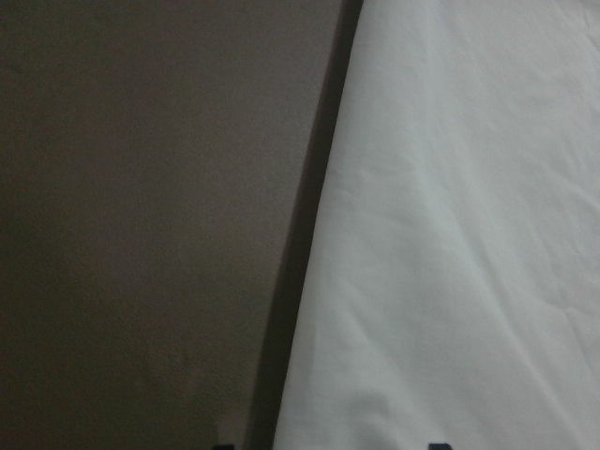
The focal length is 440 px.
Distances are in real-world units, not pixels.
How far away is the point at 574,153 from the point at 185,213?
0.267 meters

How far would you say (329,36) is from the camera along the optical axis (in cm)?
20.0

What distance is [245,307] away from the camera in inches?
6.26

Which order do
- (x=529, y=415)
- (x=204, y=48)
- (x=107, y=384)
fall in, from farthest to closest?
(x=529, y=415), (x=204, y=48), (x=107, y=384)

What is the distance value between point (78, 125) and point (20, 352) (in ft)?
0.233

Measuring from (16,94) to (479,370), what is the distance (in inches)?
8.47

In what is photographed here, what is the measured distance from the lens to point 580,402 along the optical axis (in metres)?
0.244

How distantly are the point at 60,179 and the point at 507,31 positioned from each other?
27.4cm

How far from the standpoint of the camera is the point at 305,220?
178mm

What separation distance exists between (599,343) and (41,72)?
12.54 inches

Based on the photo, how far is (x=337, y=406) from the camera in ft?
0.543

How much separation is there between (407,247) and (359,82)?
0.077 meters

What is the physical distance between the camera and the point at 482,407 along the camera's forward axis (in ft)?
0.662

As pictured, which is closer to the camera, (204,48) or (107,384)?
(107,384)

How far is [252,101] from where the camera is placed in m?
0.175

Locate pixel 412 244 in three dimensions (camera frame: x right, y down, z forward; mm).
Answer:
(50, 7, 196)

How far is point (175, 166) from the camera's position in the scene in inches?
6.08

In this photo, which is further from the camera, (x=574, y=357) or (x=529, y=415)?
(x=574, y=357)

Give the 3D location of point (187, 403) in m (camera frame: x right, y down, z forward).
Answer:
(-0.037, 0.058, 0.144)

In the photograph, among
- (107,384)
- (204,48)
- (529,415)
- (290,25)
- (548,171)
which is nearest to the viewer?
(107,384)

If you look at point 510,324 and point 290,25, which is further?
point 510,324

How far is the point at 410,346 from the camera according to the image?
0.609 ft

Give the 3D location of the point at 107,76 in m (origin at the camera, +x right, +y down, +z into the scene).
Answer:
(-0.065, -0.051, 0.148)
